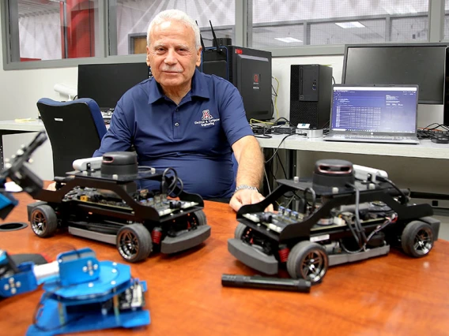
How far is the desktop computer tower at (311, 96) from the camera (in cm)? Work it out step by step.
Endpoints: (312, 64), (311, 128)
Actual size: about 38.4 cm
Size in the image = sqrt((312 - 311)^2 + (128 - 64)^2) = 64 px
Focal length: about 440 px
Distance = focal length * actual size / size in the image = 440 * 38.4 / 64 = 264.0 cm
